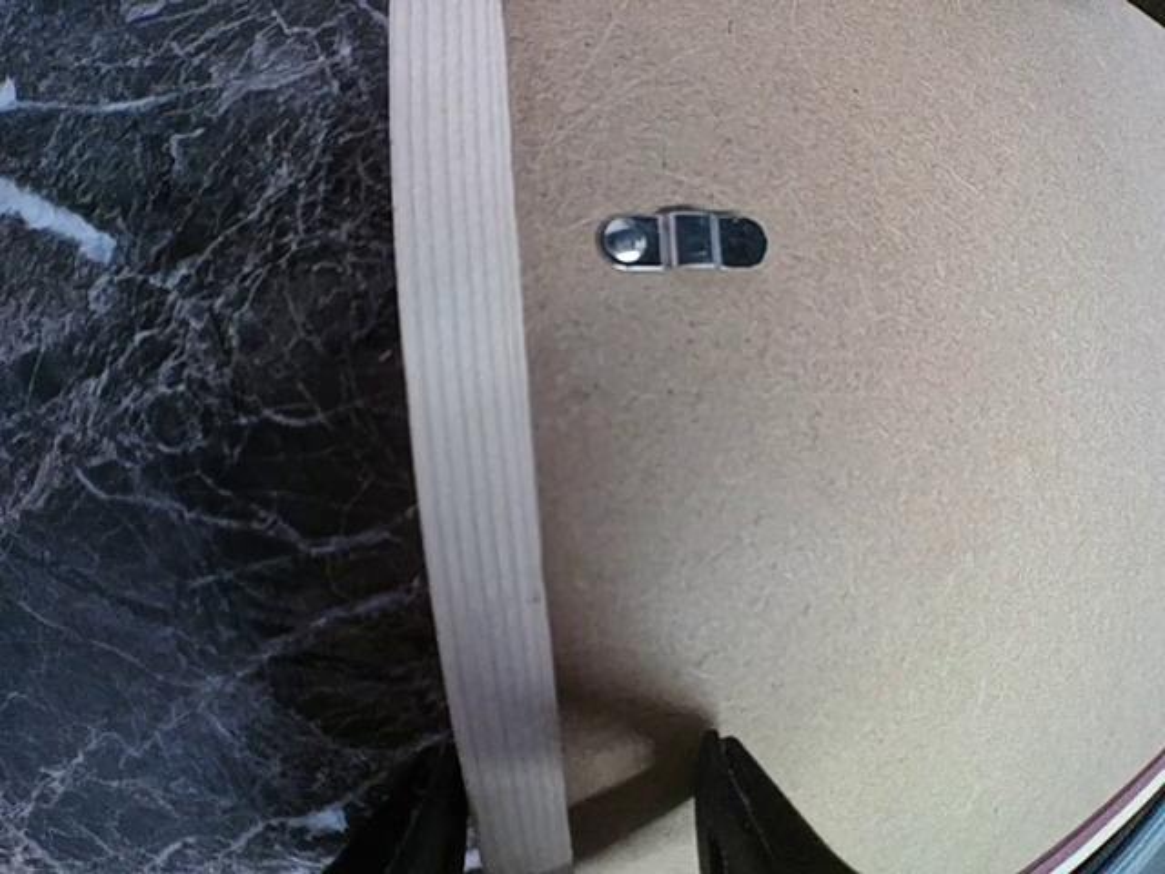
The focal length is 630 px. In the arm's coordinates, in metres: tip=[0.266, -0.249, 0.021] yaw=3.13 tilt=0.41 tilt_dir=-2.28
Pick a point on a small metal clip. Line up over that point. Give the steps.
Small metal clip: pixel (674, 237)
Where the gripper would land: (579, 766)
Gap right in the image ≈ 0.016 m
Gap up in the image ≈ 0.083 m
Image right, in the arm's axes = (cos(yaw), sin(yaw)) = (cos(3.13), sin(3.13)) = (-1.000, 0.012)
Image up, in the arm's axes = (-sin(yaw), cos(yaw)) = (-0.012, -1.000)
Move = gap right × image right + gap up × image up = 0.016 × (-1.000, 0.012) + 0.083 × (-0.012, -1.000) = (-0.017, -0.083) m
New position = tip + move = (0.266, -0.249) + (-0.017, -0.083) = (0.249, -0.332) m
Length of the move = √((-0.017)² + (-0.083)²) = 0.085 m
Lined up to begin with (within 0.02 m)? 0.085 ≥ 0.02, so no
